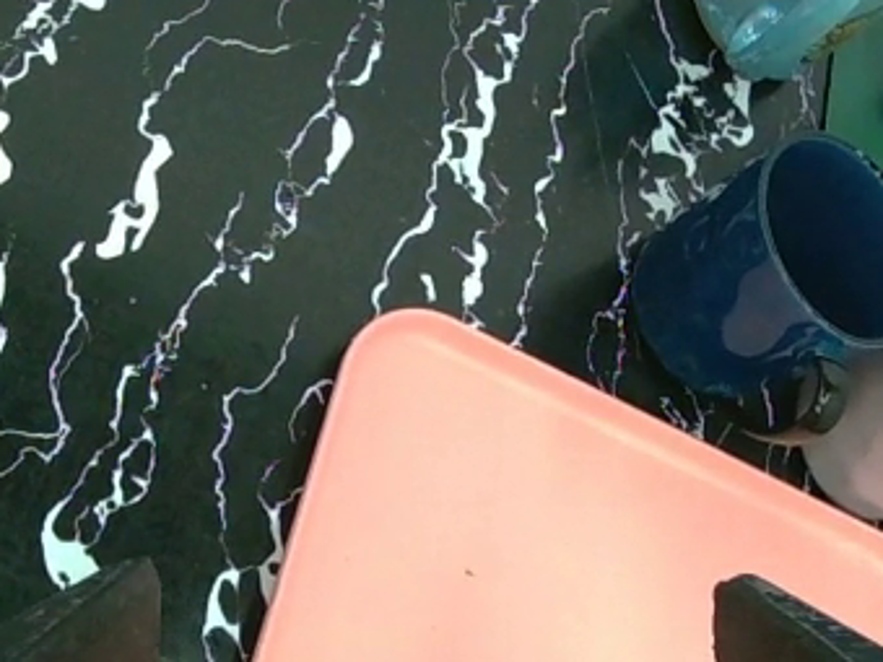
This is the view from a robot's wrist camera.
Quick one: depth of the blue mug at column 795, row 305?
The range from the camera to the blue mug at column 795, row 305 is 367 millimeters.

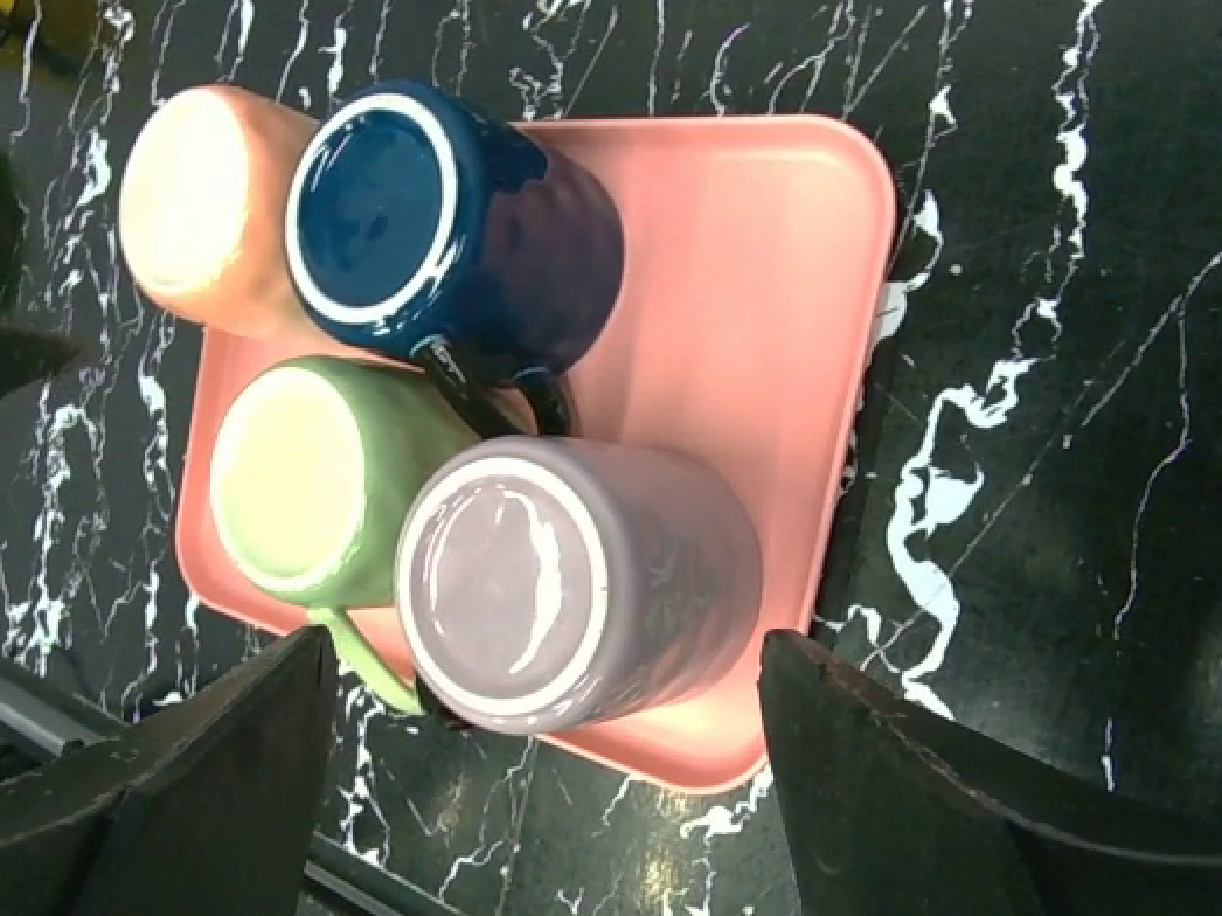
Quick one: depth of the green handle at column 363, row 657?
The range from the camera to the green handle at column 363, row 657 is 306 millimeters.

